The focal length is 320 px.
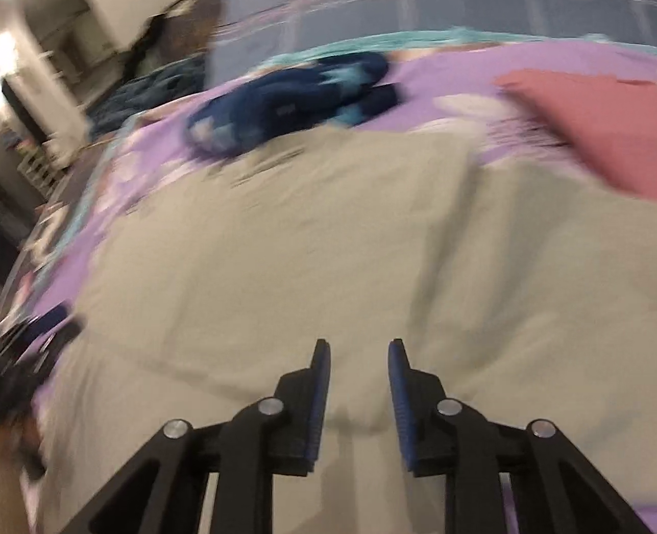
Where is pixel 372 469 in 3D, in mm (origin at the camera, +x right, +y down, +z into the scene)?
(18, 90, 119)

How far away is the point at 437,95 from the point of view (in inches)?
11.73

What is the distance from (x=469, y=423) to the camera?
68 mm

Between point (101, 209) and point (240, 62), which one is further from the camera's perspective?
point (240, 62)

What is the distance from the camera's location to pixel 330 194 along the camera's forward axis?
22.9 cm

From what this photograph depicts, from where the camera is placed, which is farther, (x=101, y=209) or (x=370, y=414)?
(x=101, y=209)

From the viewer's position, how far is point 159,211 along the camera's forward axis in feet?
1.176

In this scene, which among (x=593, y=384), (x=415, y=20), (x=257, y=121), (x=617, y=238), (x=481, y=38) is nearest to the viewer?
(x=593, y=384)

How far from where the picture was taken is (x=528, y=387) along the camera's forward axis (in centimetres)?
10.6

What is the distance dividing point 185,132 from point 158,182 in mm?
103

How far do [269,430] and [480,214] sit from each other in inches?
6.33

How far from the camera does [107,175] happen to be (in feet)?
1.989

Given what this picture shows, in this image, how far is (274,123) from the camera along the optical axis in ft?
0.936

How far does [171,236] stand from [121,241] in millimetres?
125

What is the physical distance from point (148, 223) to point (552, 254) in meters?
0.409

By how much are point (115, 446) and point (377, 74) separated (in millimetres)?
467

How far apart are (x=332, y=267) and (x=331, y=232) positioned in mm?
28

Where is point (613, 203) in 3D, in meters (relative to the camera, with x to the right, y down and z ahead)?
(0.175, -0.041, 0.133)

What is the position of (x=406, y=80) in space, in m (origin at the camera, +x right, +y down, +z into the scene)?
(0.099, -0.250, 0.359)

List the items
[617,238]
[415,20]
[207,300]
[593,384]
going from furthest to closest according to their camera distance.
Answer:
[415,20] → [207,300] → [617,238] → [593,384]

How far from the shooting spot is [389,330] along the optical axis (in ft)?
0.508

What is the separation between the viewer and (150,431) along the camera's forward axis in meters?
0.179

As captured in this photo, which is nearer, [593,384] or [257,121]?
[593,384]
